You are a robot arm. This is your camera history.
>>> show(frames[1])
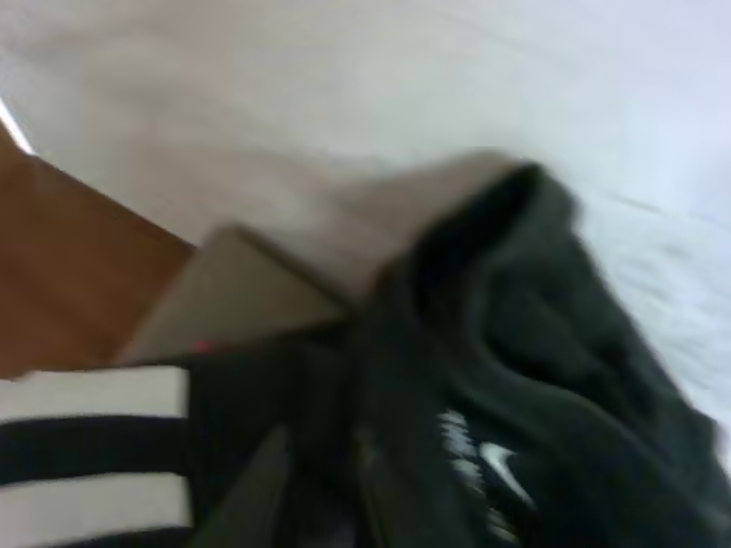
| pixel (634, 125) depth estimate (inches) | 5 |
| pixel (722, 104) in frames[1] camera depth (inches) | 5 |
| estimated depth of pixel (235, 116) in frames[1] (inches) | 9 |
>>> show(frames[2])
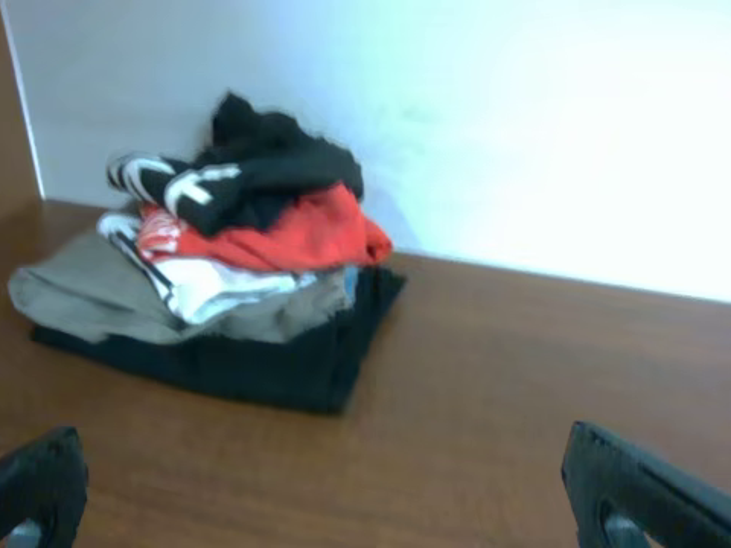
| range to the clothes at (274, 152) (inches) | 18 |
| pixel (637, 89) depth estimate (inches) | 21 |
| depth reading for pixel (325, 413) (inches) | 15 |
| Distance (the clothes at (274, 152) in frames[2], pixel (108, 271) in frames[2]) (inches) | 7 |
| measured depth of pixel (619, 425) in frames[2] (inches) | 16 |
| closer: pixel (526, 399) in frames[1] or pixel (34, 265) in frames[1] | pixel (526, 399) in frames[1] |
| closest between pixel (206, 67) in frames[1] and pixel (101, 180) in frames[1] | pixel (206, 67) in frames[1] |
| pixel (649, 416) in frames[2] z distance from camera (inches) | 16 |
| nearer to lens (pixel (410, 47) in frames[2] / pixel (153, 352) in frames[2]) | pixel (153, 352) in frames[2] |
